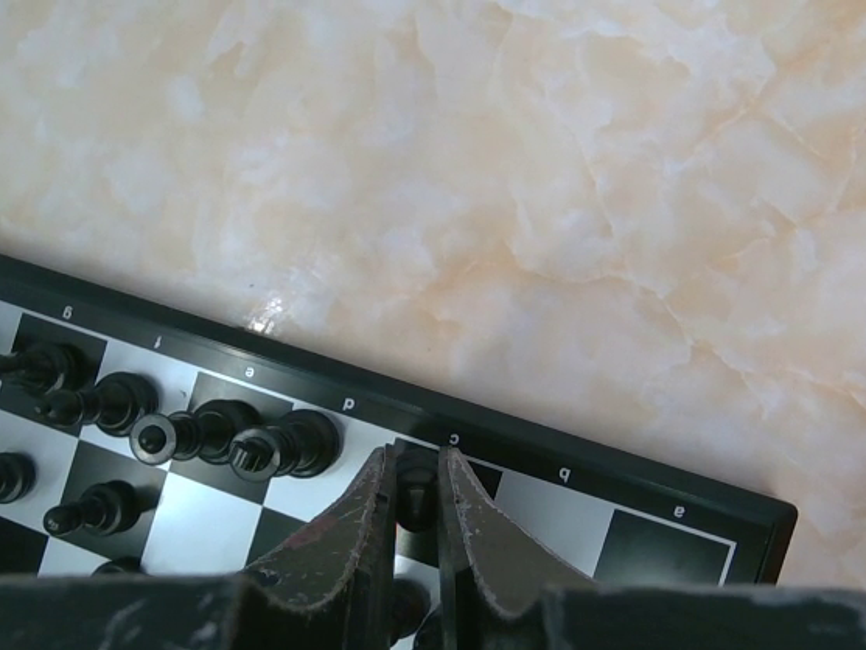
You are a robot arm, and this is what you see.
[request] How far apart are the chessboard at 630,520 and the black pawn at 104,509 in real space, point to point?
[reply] approximately 0.15 meters
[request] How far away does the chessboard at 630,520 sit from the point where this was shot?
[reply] approximately 0.16 meters
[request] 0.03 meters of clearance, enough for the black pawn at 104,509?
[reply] yes
